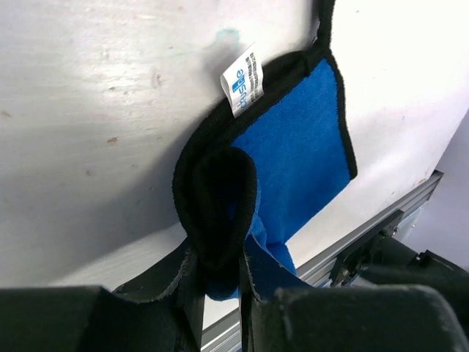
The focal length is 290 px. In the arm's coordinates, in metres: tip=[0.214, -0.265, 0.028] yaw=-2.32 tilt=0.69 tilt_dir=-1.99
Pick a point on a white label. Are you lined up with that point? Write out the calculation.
White label: at (242, 81)
Spot straight below the gripper: (200, 203)
Offset right in the image ≈ 0.024 m
Offset up in the image ≈ 0.066 m
Image right, in the arm's axes = (cos(yaw), sin(yaw)) = (cos(-2.32), sin(-2.32)) = (-0.681, -0.732)
Image up, in the arm's axes = (-sin(yaw), cos(yaw)) = (0.732, -0.681)
Move = offset right * image right + offset up * image up = 0.024 * (-0.681, -0.732) + 0.066 * (0.732, -0.681) = (0.032, -0.063) m
Target = tip + move = (0.214, -0.265) + (0.032, -0.063) = (0.246, -0.328) m
Distance to move = sqrt(0.032^2 + (-0.063)^2) = 0.071 m
Lined up (within 0.02 m)? 0.071 >= 0.02, so no
